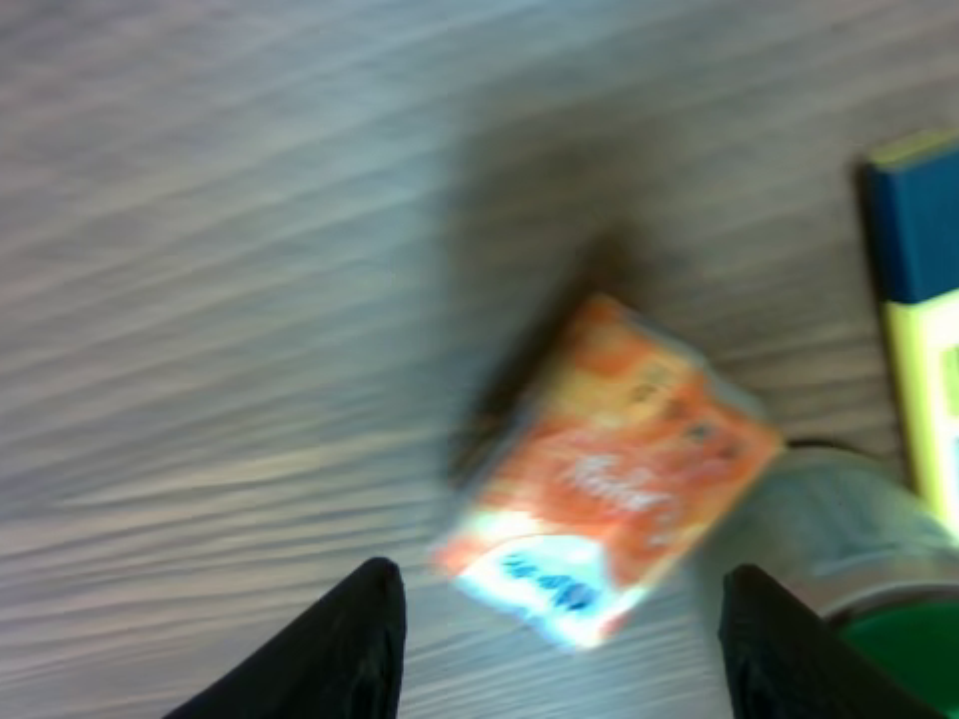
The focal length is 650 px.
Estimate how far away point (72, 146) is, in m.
0.145
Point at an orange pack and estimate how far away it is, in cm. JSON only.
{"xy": [640, 442], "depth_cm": 14.4}
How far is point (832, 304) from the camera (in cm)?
16.8
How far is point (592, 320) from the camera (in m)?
0.146
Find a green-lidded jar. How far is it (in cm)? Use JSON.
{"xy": [830, 526], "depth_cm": 15.1}
